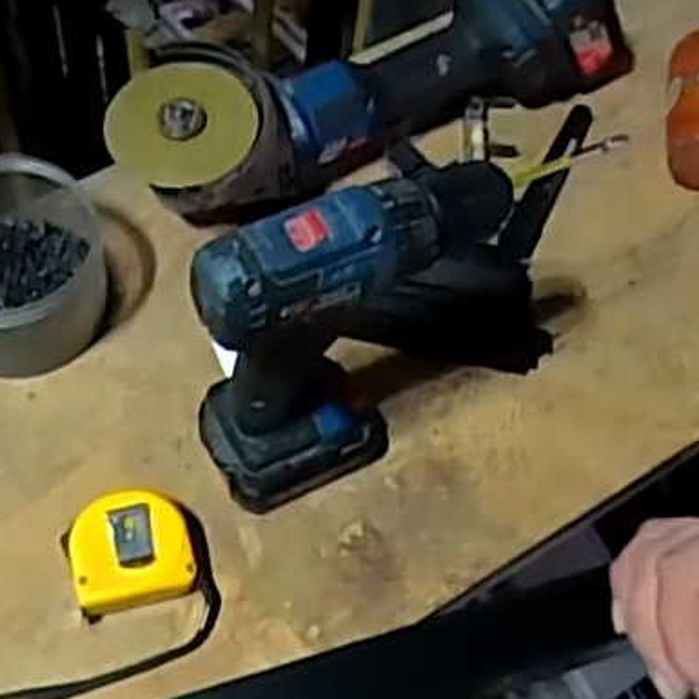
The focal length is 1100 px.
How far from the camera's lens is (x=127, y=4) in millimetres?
933

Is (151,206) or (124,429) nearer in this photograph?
(124,429)

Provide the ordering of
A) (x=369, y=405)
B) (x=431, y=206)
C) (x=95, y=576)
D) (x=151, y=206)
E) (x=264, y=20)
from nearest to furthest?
(x=431, y=206)
(x=95, y=576)
(x=369, y=405)
(x=151, y=206)
(x=264, y=20)

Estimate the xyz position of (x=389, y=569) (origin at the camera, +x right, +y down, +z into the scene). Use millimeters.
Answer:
(22, 126, 626)

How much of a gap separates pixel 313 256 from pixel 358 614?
231 mm

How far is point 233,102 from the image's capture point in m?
0.670

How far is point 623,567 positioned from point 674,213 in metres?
0.412

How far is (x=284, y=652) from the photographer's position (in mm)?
597

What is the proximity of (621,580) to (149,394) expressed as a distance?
0.330m

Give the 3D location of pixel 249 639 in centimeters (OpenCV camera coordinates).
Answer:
(-5.5, 16.0, 59.8)

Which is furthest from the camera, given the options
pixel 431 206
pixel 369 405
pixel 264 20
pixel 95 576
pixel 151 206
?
pixel 264 20

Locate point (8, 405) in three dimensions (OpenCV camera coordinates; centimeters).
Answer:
(-20.8, 3.4, 65.4)

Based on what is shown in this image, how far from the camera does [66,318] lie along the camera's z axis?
631mm

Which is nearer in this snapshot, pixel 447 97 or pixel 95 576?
pixel 95 576

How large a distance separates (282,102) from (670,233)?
273mm

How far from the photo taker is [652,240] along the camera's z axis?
29.38 inches

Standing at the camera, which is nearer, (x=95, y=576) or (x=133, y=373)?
(x=95, y=576)

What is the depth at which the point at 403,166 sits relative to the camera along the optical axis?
2.531 ft

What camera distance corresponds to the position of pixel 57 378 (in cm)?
65.8

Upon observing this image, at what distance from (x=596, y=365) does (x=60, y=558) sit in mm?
352

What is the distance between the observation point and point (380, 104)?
73.2 centimetres

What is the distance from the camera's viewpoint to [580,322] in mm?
724

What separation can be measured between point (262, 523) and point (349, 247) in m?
0.221
